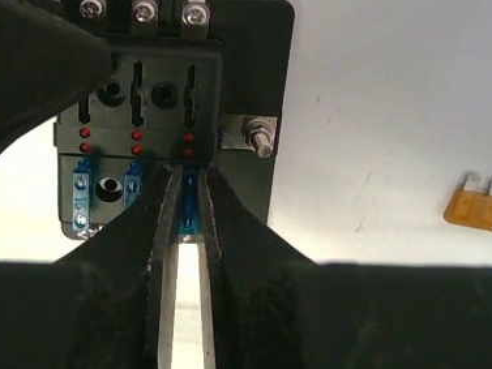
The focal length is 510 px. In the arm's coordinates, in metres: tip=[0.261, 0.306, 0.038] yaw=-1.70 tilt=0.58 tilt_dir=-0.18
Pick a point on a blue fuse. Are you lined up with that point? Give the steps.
Blue fuse: at (82, 174)
Spot straight below the gripper: (178, 173)
Offset right in the image ≈ -0.028 m
Offset up in the image ≈ -0.001 m
Image right, in the arm's axes = (cos(yaw), sin(yaw)) = (cos(-1.70), sin(-1.70)) = (-0.129, -0.992)
Image up, in the arm's axes = (-sin(yaw), cos(yaw)) = (0.992, -0.129)
Move = offset right × image right + offset up × image up = -0.028 × (-0.129, -0.992) + (-0.001) × (0.992, -0.129) = (0.003, 0.028) m
Target = tip + move = (0.261, 0.306) + (0.003, 0.028) = (0.264, 0.334) m
Length of the move = √(0.003² + 0.028²) = 0.028 m
Lined up (within 0.02 m)? 0.028 ≥ 0.02, so no
